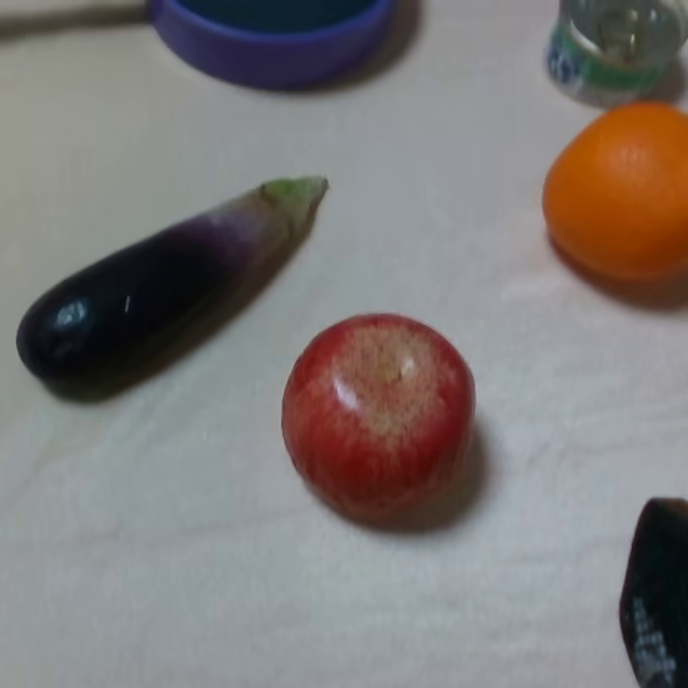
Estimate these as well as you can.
If the image is cropped to the columns between its left edge and the red apple's center, is the orange fruit near (617, 184)'s center inside the crop?

no

If a robot asked for the item further left, in the camera's view, chose wrongly, which did it take, the orange fruit near (617, 184) or the red apple?

the orange fruit

Reading the photo as a north-up map, which of the orange fruit near (617, 184) or the red apple would you reach first when walking in from its southern edge?

the red apple

If the items were listed from top to bottom as they appear in the image, would the red apple come after the orange fruit near (617, 184)?

yes

